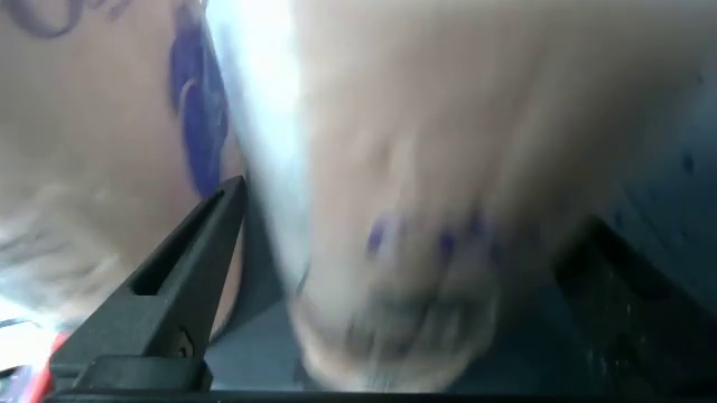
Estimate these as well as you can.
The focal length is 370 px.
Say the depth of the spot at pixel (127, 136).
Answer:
roughly 11.7 cm
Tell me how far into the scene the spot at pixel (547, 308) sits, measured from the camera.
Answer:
roughly 20.1 cm
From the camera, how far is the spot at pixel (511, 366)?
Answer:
roughly 18.7 cm
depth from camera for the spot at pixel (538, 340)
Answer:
roughly 19.4 cm
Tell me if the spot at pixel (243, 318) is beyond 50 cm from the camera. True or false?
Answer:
false
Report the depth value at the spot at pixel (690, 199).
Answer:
roughly 17.7 cm
